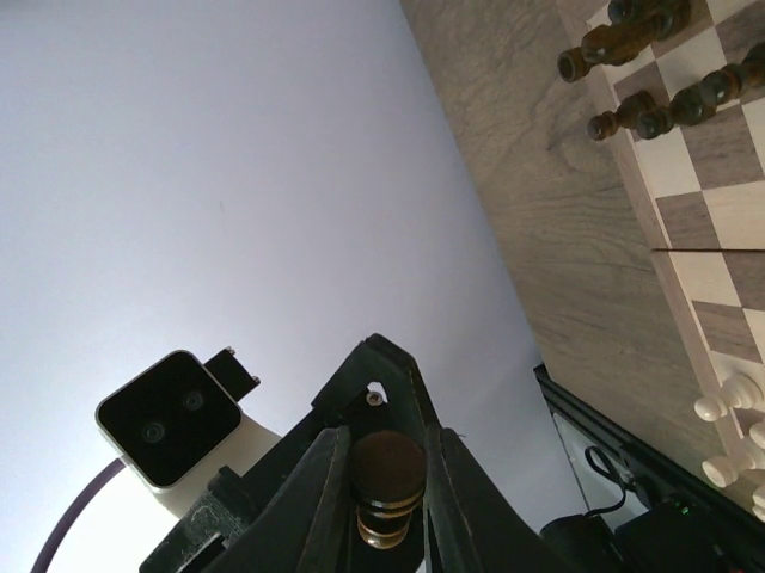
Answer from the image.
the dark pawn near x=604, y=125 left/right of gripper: right
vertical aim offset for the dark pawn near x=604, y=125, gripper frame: up by 4.9 cm
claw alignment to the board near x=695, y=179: right by 13.6 cm and up by 2.8 cm
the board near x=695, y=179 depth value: 20.4 cm
